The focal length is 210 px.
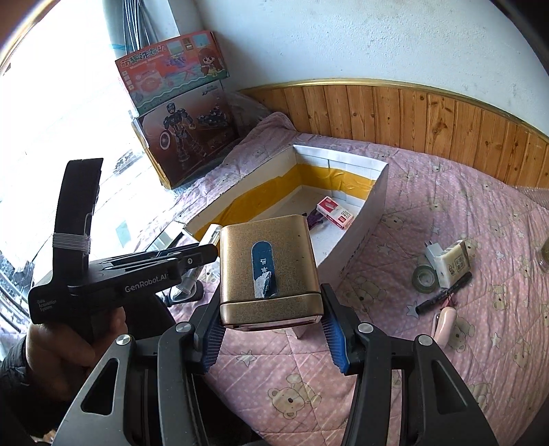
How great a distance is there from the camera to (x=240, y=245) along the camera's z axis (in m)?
0.101

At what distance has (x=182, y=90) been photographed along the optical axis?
0.662 m

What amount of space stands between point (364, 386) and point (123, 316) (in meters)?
0.164

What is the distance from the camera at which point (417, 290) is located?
0.270 metres

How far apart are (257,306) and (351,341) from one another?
4.2cm

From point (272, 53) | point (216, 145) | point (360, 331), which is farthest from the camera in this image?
point (216, 145)

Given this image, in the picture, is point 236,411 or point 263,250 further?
point 236,411

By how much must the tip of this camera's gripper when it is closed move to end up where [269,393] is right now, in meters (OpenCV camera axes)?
(-0.008, 0.178, 0.093)

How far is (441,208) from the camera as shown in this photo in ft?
1.186

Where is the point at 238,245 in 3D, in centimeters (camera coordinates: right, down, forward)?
(-1.7, 0.6, 10.1)

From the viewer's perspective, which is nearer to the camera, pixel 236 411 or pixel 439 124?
pixel 236 411

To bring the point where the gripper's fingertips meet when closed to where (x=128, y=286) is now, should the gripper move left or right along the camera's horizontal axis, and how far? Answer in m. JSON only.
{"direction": "left", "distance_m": 0.088}

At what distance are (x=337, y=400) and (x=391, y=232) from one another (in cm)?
30.8

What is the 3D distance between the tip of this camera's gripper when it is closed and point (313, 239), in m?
0.280

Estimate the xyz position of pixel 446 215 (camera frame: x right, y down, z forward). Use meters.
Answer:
(0.369, -0.036, 0.342)

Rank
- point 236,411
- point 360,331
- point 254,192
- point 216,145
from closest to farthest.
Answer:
point 360,331
point 236,411
point 254,192
point 216,145

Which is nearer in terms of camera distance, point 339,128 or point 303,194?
point 303,194

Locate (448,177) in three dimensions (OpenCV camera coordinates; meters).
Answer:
(0.483, -0.153, 0.422)

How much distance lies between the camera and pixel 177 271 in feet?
0.425

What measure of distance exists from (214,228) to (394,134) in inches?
25.74

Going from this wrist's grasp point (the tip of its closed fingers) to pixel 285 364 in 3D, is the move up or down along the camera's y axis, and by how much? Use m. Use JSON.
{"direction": "down", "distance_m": 0.144}

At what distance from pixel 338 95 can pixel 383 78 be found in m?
0.180

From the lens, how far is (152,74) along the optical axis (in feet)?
1.772

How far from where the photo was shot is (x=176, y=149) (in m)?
0.720

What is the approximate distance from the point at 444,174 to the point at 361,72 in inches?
15.84

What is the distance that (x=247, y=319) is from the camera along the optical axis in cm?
8.6

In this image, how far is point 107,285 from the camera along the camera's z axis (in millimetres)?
91
